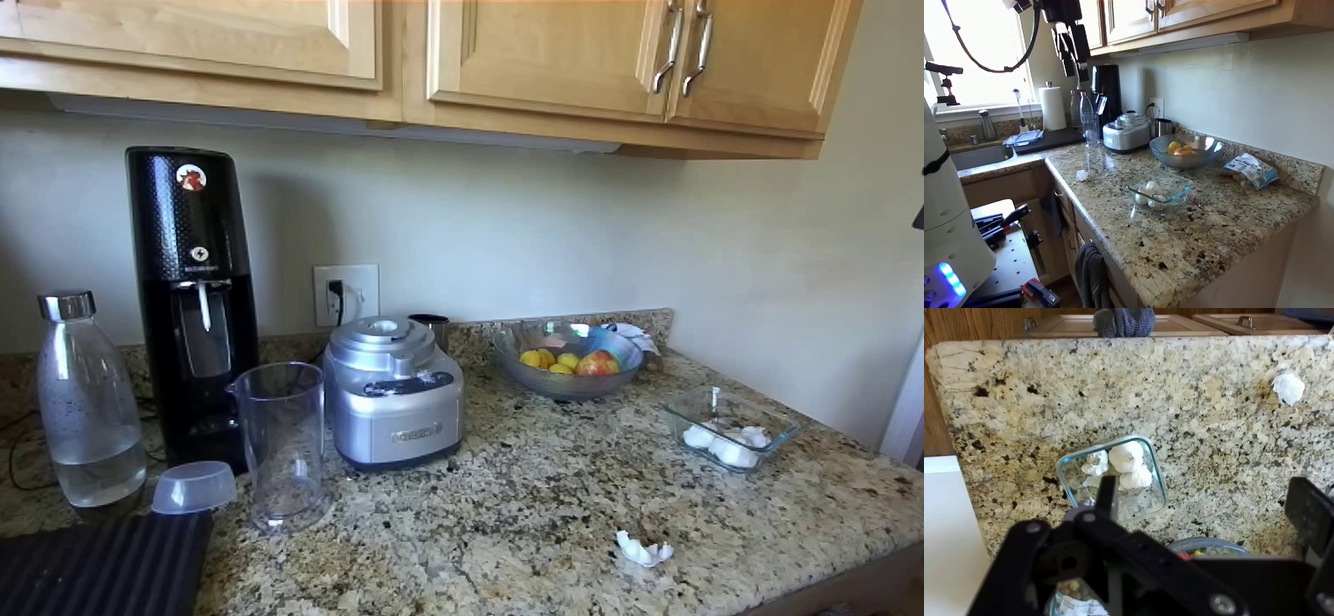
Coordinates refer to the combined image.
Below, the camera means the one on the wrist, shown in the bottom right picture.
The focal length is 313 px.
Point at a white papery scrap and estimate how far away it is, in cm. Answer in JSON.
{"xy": [1289, 389], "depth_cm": 54.3}
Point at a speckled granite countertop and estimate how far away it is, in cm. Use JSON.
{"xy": [1224, 436], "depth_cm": 58.5}
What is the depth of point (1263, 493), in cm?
65.9
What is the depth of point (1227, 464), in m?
0.615
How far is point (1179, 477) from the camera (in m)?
0.617
